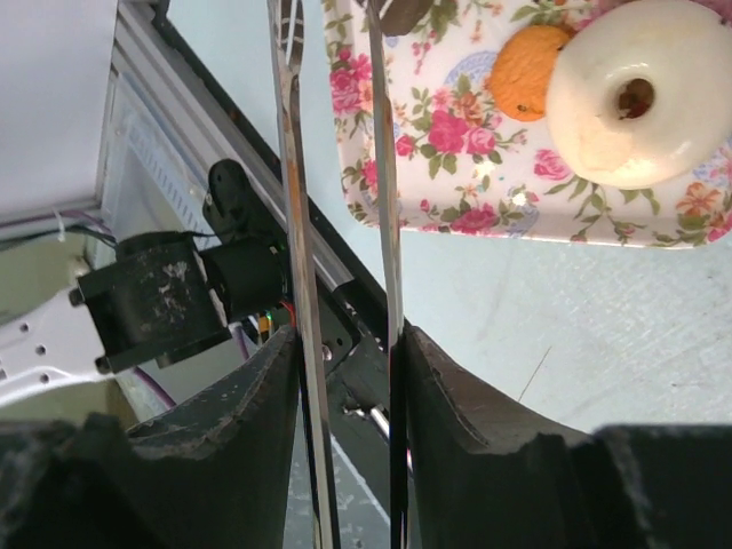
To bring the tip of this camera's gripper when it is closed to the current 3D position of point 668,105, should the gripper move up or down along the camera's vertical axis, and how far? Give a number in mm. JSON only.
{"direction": "up", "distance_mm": 79}

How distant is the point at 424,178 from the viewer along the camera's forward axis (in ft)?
0.97

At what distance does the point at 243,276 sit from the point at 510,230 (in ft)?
0.66

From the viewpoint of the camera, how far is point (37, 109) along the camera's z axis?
0.51 m

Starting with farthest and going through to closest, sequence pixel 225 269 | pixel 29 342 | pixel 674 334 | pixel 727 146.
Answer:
1. pixel 225 269
2. pixel 29 342
3. pixel 674 334
4. pixel 727 146

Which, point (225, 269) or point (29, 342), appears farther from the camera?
point (225, 269)

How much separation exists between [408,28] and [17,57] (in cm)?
41.5

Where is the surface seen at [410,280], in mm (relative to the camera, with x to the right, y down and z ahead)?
(29, 4, 332)

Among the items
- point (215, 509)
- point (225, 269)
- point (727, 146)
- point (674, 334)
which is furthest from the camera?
point (225, 269)

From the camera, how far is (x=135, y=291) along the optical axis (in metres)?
0.31

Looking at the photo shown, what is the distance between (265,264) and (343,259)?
0.199 feet

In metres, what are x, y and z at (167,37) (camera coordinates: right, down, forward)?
(-0.185, -0.221, 0.450)

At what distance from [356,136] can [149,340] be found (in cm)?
18.5

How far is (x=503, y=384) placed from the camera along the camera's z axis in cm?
30.5

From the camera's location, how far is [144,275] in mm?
308

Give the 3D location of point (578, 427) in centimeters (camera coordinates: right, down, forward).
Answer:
(11.9, 8.6, 27.9)

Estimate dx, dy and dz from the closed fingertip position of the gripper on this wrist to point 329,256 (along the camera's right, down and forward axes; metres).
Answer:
(-0.023, -0.032, 0.235)

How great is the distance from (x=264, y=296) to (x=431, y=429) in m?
0.30

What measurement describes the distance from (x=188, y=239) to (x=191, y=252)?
20mm

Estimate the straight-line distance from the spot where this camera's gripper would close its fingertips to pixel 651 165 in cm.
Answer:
13.4

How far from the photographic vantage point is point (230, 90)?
402mm

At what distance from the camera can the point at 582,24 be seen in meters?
0.22

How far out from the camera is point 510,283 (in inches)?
11.08

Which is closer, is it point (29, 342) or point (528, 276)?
point (528, 276)

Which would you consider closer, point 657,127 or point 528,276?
point 657,127

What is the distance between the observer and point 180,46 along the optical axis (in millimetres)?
436

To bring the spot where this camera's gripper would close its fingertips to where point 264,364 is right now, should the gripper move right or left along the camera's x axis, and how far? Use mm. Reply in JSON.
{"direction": "left", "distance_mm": 17}
